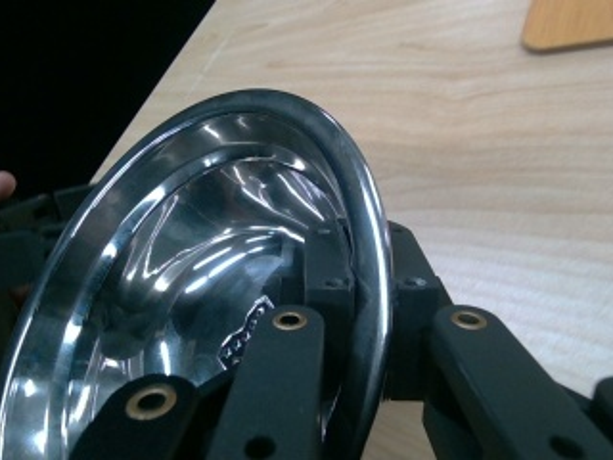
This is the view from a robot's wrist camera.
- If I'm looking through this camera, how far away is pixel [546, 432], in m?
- Roughly 0.047 m.
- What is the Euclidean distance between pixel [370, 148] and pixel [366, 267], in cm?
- Close to 15.4 cm.
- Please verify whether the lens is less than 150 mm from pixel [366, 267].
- Yes
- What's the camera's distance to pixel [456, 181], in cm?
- Estimated at 18.2 cm.
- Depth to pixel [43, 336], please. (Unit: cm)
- I'd estimate 13.9 cm.
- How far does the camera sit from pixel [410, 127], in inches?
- Pixel [410, 127] sits about 8.4 in away.
